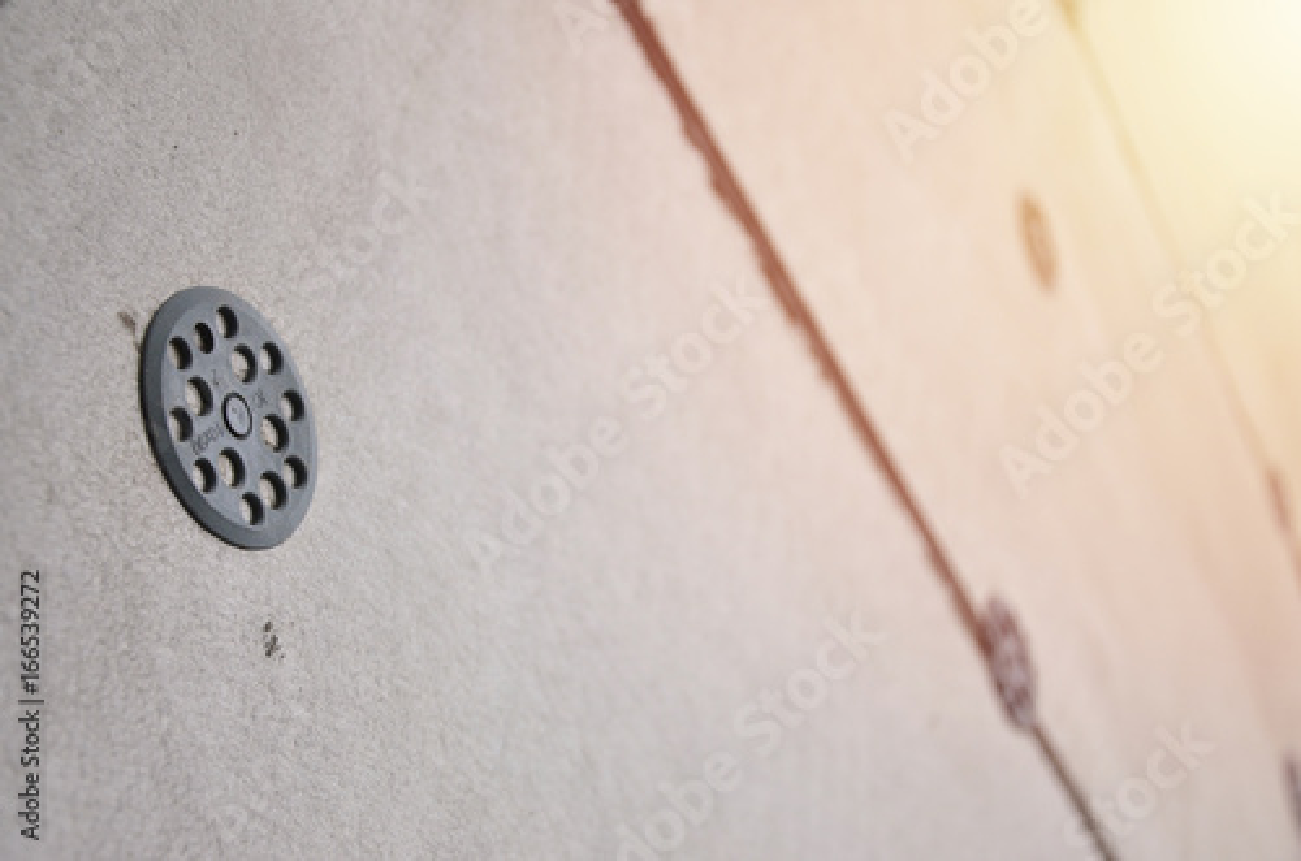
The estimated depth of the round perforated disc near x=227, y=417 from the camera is 45.7 centimetres.
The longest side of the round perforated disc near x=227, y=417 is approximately 6.0 centimetres.
